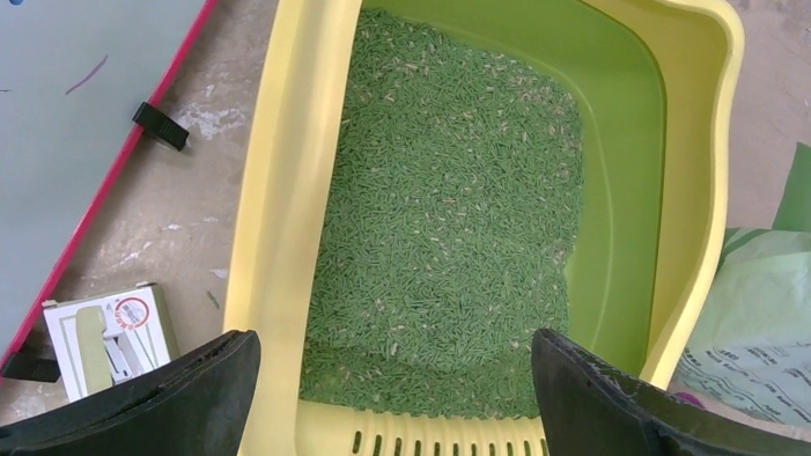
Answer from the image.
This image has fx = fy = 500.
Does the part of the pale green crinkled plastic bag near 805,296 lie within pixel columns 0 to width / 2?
no
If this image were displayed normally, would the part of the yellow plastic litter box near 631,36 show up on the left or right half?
right
